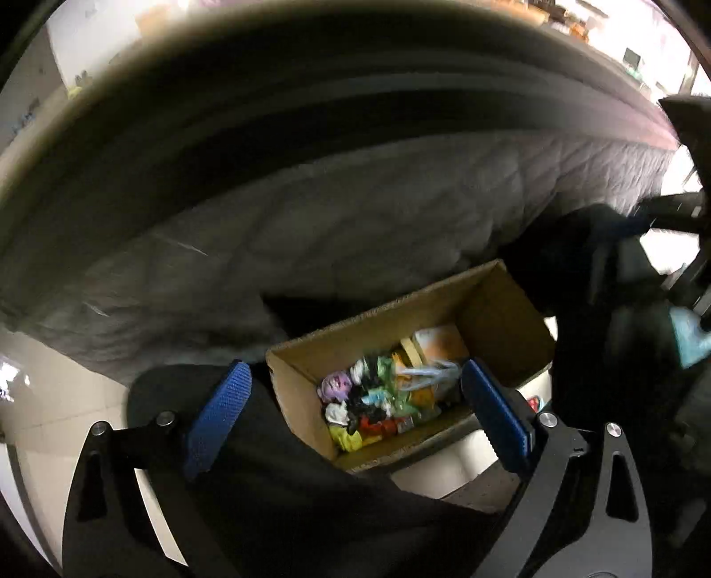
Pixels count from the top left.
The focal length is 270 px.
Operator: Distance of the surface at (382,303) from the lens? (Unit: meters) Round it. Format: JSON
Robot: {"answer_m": 0.37}
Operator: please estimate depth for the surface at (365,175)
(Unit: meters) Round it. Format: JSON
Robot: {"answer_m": 0.13}
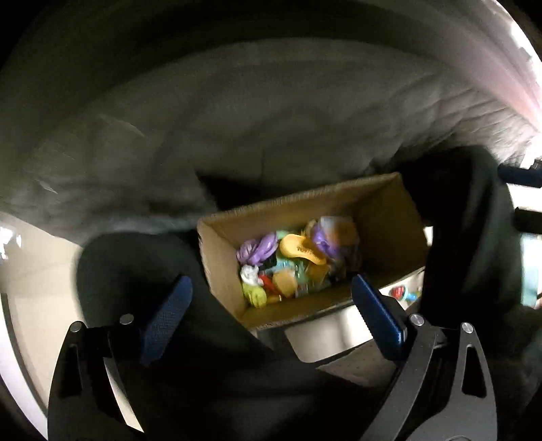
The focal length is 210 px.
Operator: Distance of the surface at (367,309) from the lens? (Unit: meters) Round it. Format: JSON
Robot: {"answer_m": 0.09}
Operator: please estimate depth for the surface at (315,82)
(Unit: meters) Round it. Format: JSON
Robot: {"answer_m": 0.10}
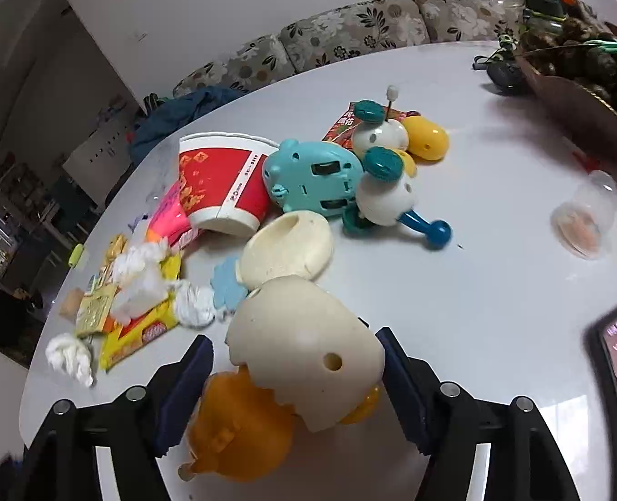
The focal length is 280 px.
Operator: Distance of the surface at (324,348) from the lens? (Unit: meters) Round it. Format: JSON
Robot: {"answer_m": 0.08}
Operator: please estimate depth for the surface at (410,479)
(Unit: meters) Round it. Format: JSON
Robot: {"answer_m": 0.08}
